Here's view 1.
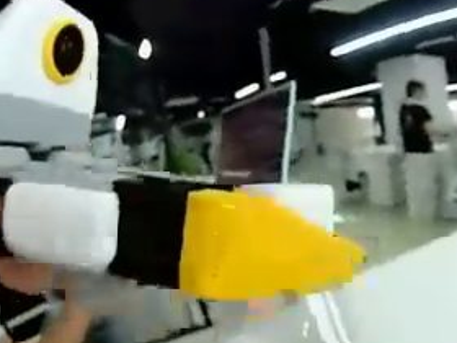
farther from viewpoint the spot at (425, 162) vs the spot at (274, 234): The spot at (425, 162).
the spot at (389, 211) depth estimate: 3.78m.
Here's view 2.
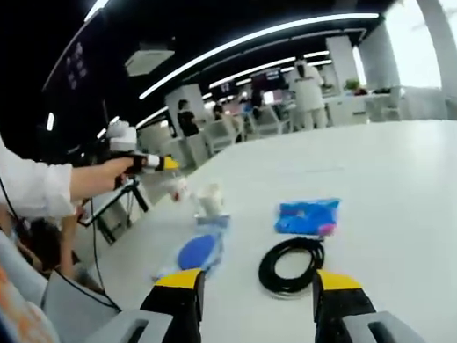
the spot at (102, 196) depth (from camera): 0.62m.
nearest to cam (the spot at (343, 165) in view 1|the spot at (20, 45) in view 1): The spot at (20, 45) in view 1.
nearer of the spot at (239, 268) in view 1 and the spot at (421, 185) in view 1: The spot at (239, 268) in view 1.
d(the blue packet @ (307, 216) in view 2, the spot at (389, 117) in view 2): 3.12m.
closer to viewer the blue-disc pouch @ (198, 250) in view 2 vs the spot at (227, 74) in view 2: The blue-disc pouch @ (198, 250) in view 2.
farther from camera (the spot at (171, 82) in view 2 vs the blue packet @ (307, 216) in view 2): The spot at (171, 82) in view 2.
